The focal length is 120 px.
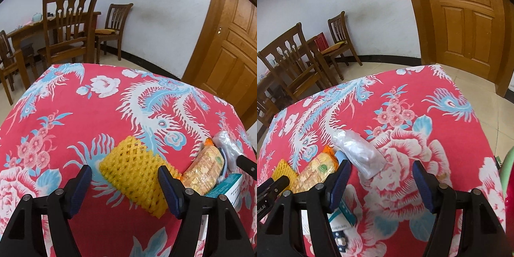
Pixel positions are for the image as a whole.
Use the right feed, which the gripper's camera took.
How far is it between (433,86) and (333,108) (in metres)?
0.205

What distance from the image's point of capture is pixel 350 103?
229 millimetres

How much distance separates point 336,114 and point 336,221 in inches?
7.26

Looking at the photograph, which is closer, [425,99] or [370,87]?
[425,99]

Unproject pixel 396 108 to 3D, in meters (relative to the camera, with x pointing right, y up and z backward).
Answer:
(0.018, 0.032, -0.193)

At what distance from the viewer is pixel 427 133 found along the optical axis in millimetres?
154

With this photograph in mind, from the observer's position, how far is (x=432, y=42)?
3.266 feet

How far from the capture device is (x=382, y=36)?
3.765ft

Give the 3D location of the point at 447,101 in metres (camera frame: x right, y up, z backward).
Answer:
(0.102, 0.045, -0.179)

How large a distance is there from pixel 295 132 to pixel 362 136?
7.16 inches

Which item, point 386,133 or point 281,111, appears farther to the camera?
point 281,111

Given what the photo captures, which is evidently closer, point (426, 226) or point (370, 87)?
point (426, 226)

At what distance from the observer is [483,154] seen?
0.382 feet

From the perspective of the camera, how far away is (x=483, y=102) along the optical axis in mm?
785

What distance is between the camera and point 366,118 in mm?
195

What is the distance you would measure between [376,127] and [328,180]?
112 mm

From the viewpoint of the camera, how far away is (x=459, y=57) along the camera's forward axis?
97.8 cm
